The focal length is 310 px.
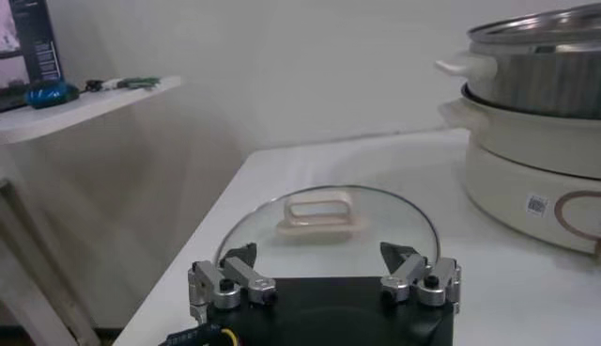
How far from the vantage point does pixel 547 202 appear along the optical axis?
311 millimetres

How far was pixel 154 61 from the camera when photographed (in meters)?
0.73

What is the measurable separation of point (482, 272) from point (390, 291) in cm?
22.5

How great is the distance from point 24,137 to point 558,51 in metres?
0.53

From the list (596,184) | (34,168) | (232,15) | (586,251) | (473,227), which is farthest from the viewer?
(34,168)

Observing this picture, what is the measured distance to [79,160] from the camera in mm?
883

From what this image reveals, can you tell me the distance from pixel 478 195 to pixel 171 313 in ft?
1.32

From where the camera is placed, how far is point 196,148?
81.5cm

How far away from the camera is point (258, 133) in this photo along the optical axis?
77.2cm

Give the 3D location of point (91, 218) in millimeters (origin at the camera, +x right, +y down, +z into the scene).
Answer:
(-665, 128, 977)

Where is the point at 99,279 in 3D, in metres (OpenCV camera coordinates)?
(-0.726, 0.365, 1.105)

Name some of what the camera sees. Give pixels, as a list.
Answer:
- glass cover [329,226]

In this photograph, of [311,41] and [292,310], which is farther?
[311,41]

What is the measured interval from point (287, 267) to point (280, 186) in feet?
0.75

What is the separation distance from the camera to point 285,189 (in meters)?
0.57

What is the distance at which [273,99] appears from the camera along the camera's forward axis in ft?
2.39

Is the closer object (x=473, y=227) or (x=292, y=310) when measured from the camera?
(x=292, y=310)

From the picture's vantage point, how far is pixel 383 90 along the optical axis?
686 mm
